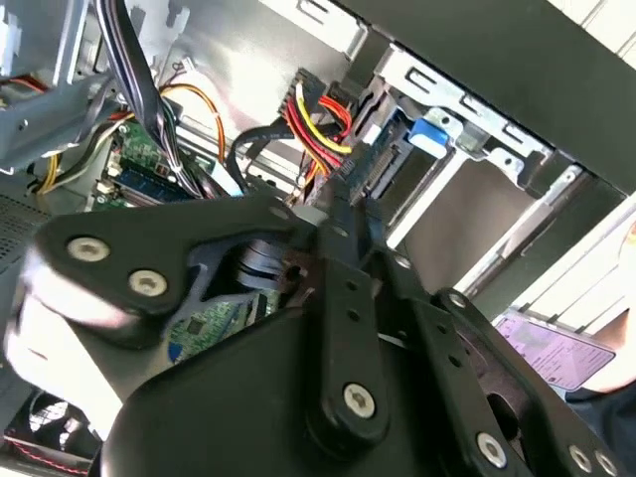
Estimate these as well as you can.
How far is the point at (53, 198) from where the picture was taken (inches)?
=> Somewhere near 13.3 in.
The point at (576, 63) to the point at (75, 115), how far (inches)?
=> Best guess: 10.1 in.
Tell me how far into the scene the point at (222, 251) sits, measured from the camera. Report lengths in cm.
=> 9.5 cm or so.
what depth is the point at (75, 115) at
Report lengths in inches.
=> The point at (75, 115) sits about 9.3 in away.
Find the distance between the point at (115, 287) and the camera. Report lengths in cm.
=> I'd say 6.6 cm.
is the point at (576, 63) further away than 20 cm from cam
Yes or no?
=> no
